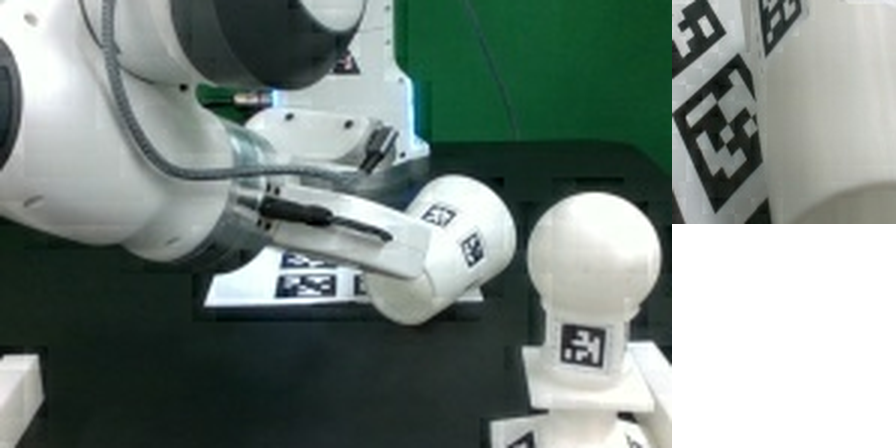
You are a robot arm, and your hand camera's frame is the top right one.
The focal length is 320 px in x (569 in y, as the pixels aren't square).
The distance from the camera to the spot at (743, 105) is 18.7 centimeters.
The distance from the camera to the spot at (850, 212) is 15.2 centimeters.
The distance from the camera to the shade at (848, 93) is 11.2 centimeters.
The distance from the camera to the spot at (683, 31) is 20.9 centimeters.
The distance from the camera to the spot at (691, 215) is 15.7 centimeters.
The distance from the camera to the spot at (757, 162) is 17.2 centimeters.
